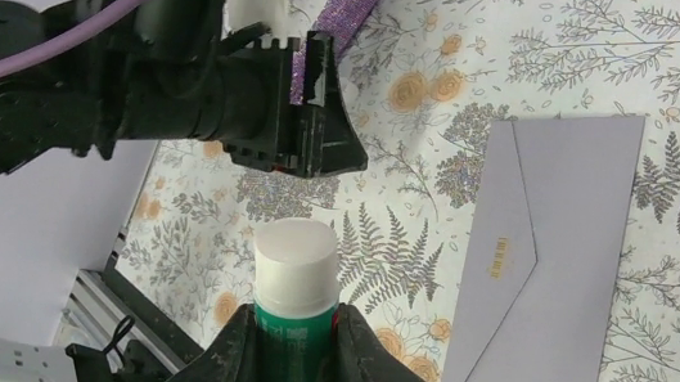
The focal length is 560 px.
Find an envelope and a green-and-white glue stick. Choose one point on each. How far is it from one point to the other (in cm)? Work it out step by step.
Envelope: pixel (549, 259), depth ≈ 40.2 cm
Green-and-white glue stick: pixel (296, 331), depth ≈ 12.2 cm
Offset across the image ≈ 18.1 cm
Depth offset = 40.2 − 12.2 = 28.0 cm
Total distance = √(offset across the image² + depth offset²) = √(18.1² + 28.0²) = 33.3 cm
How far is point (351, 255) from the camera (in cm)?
52.5
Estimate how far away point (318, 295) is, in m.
0.118
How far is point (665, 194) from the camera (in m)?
0.361
